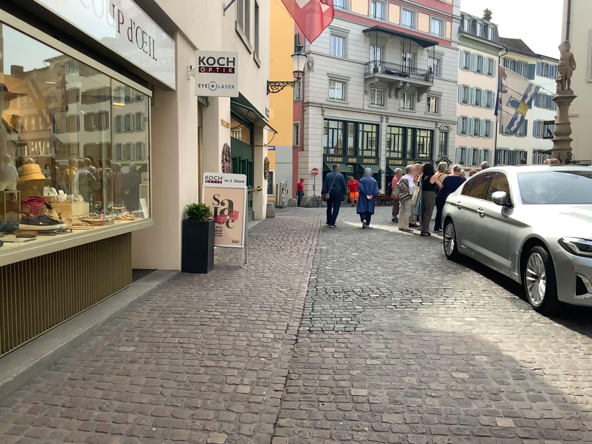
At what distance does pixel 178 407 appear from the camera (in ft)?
9.34

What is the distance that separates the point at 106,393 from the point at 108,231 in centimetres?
163

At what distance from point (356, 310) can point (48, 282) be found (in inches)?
108

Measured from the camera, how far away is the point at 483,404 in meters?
2.82

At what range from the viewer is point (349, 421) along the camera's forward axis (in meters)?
2.73

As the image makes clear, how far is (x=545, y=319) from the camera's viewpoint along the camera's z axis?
174 inches

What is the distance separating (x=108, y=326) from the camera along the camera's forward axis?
422cm

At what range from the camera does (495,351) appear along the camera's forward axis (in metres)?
3.64

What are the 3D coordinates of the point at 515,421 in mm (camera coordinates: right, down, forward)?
(1200, 1062, 2629)

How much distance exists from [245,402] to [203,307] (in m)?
2.03

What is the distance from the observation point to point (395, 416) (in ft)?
9.00

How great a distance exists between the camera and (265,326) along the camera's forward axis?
4391mm

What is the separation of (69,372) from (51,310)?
693 millimetres

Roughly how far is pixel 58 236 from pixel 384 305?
3.06 metres

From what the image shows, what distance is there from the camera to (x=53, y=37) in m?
3.59

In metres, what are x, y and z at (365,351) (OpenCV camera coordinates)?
(0.56, 0.98, 3.74)

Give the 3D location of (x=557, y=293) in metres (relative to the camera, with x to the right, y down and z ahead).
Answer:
(2.36, 0.63, 4.36)
